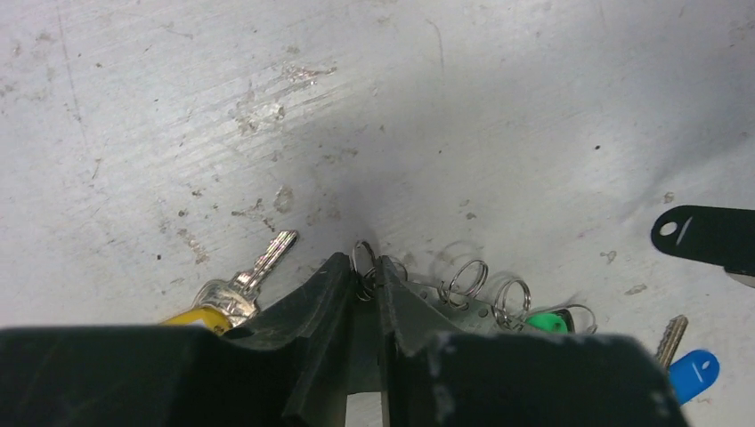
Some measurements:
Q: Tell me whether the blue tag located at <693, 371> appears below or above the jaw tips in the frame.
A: Below
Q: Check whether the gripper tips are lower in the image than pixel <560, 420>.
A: No
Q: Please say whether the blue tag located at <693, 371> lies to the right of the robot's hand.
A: Yes
